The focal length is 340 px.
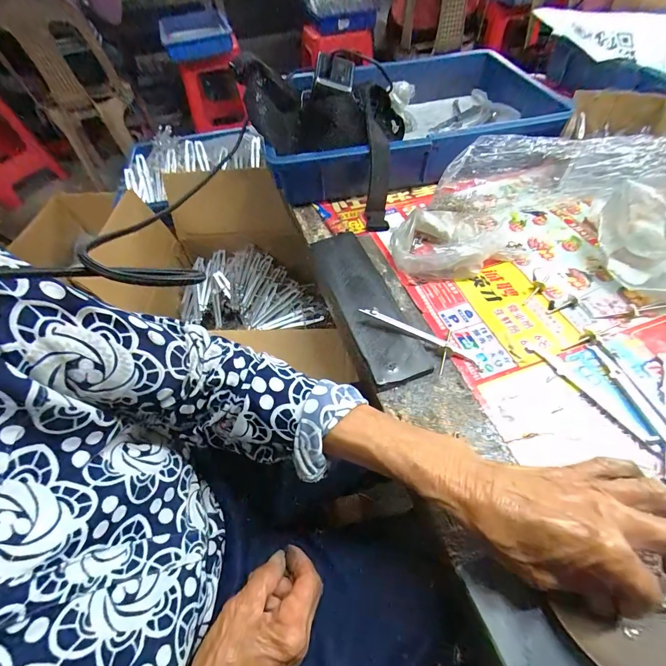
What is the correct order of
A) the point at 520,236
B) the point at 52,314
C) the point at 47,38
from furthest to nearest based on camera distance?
1. the point at 47,38
2. the point at 520,236
3. the point at 52,314

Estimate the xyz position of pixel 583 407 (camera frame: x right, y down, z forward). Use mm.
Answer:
(218, 65, 299)

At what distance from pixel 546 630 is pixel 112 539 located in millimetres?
278

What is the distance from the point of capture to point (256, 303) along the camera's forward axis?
70.3 cm

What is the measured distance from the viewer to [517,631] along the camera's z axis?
0.21 meters

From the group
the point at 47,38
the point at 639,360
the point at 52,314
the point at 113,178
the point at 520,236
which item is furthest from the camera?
the point at 113,178

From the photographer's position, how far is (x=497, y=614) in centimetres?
21.9

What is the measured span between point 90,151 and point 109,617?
248.2 centimetres

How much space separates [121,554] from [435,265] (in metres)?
0.37

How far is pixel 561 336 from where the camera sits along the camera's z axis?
34.2 cm

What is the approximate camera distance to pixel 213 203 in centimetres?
80.9

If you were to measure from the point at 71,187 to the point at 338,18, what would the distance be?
2021 millimetres

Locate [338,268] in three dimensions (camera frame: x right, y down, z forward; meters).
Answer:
(0.007, -0.076, 0.404)

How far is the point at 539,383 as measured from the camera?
0.31m

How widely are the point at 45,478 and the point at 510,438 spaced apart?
32.6cm

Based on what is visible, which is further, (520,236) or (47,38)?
(47,38)

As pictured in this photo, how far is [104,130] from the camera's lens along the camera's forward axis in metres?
1.94

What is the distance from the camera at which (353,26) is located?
2.20m

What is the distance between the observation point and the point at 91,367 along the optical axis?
0.628ft

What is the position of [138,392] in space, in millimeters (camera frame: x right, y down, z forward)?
(-123, 38, 216)

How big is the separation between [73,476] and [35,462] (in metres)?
0.03

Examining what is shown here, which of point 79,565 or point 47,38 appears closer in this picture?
point 79,565

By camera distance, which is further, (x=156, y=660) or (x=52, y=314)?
(x=156, y=660)
